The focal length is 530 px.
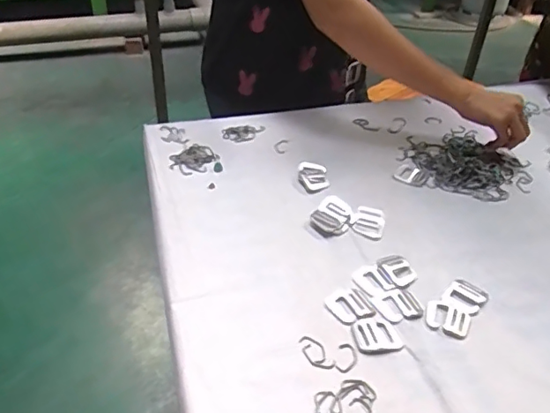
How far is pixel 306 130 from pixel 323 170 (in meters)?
0.126

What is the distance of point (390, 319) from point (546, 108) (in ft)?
2.202

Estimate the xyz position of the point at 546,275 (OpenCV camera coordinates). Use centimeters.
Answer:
(32.7, 8.4, 64.0)

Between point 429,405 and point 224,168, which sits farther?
point 224,168

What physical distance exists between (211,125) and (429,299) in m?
0.478

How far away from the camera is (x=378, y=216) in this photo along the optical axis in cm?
70.8

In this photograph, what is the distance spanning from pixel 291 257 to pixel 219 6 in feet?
2.015

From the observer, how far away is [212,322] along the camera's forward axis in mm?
559

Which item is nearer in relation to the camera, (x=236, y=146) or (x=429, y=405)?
(x=429, y=405)

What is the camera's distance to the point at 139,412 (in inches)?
53.28

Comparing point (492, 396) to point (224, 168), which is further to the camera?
point (224, 168)

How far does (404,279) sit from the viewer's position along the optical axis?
617mm

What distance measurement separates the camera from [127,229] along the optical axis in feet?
6.477

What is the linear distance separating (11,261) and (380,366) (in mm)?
1600

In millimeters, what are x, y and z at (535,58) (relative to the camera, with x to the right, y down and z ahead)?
(609, -345, 1239)

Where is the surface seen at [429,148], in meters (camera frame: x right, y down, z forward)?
(0.253, -0.094, 0.867)

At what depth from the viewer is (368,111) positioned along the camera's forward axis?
3.173 feet

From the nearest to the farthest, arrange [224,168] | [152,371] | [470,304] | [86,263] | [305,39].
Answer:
[470,304] → [224,168] → [305,39] → [152,371] → [86,263]

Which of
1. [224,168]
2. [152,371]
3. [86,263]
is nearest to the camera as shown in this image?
[224,168]

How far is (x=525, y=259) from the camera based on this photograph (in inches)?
25.98

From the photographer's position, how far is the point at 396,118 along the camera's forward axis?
0.955 metres

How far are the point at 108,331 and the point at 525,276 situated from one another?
4.101 ft

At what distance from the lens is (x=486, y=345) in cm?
55.2
